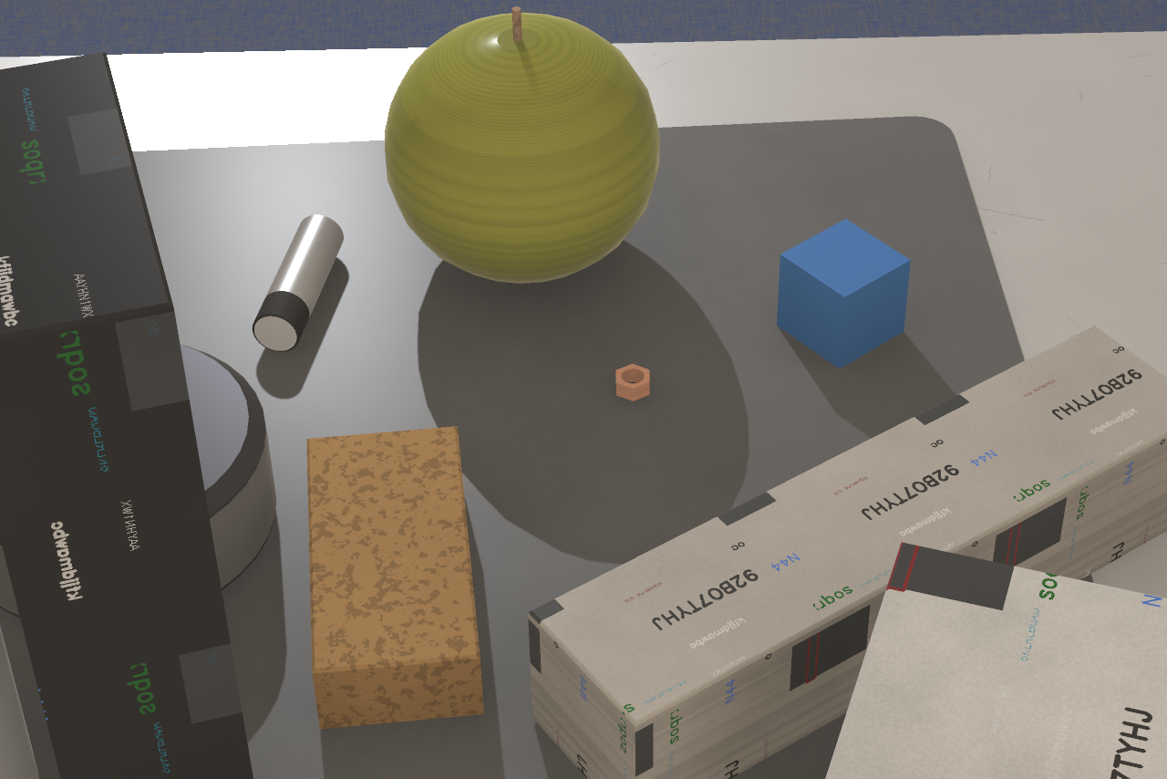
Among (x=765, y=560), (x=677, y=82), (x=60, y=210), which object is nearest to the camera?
(x=60, y=210)

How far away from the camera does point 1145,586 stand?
1.985 feet

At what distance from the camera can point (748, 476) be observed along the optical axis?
63.8 cm

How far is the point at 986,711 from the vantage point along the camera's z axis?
489mm

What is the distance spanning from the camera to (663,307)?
0.69 m

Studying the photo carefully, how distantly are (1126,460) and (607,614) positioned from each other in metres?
0.14

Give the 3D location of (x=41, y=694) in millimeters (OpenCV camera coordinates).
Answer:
(-110, 62, 469)

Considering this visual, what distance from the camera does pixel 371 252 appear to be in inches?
28.29

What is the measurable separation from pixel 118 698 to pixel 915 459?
0.705 feet

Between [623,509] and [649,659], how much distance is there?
10.0 centimetres

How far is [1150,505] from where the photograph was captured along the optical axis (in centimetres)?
60.5

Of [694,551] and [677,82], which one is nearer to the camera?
[694,551]

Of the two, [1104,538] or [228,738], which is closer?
[228,738]

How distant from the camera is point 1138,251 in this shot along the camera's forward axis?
71.4 cm

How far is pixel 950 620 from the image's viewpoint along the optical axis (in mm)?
509

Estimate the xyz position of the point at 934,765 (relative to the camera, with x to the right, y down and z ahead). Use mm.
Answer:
(72, 78, 478)

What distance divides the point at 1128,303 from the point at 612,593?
0.741 feet
